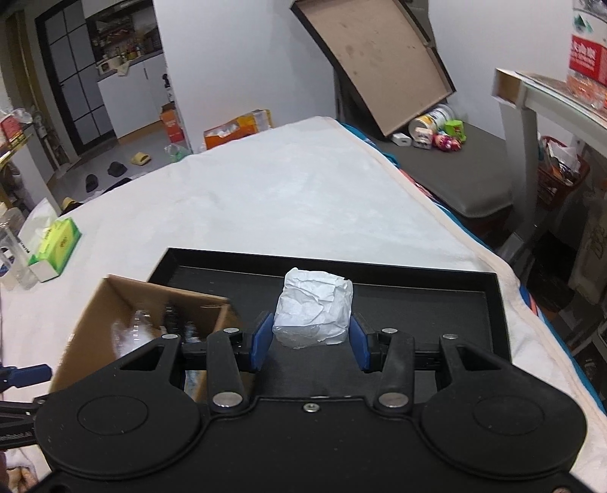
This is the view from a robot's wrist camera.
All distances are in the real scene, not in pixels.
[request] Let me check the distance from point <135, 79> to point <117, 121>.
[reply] 44.7 cm
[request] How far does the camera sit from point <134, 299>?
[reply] 24.2 cm
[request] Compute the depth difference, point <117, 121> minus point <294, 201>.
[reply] 155.2 cm
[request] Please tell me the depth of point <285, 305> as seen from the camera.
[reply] 13.9 cm
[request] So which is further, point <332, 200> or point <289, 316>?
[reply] point <332, 200>
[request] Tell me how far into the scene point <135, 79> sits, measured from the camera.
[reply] 183.0 cm
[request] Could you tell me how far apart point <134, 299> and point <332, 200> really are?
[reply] 32.2 cm
